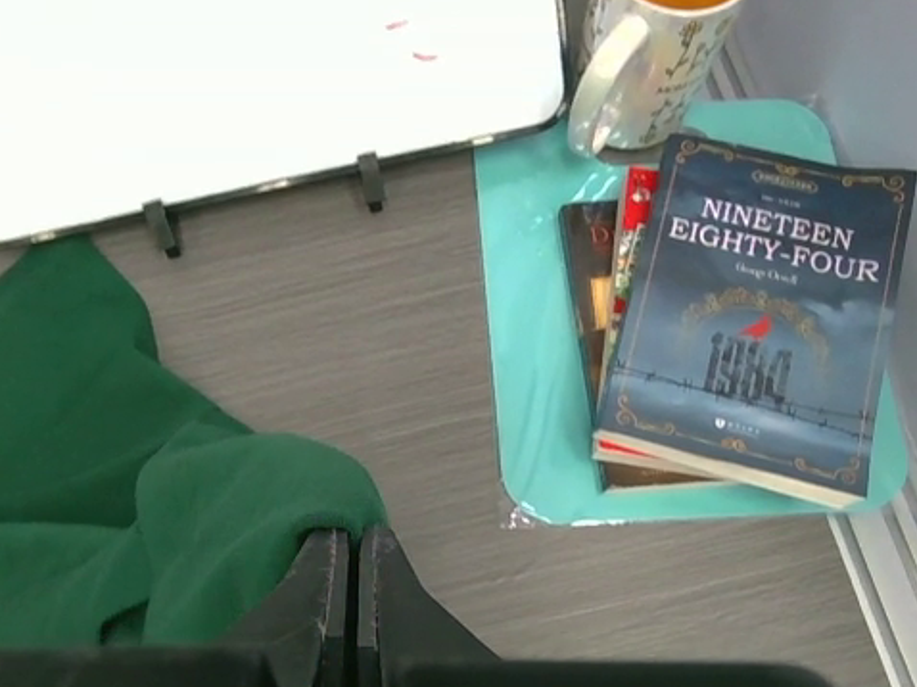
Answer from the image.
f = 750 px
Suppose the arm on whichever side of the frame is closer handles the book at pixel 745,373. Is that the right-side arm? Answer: Yes
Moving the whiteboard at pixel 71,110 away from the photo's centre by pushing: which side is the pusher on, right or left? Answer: Right
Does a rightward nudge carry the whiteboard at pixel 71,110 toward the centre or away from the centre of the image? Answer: Toward the centre
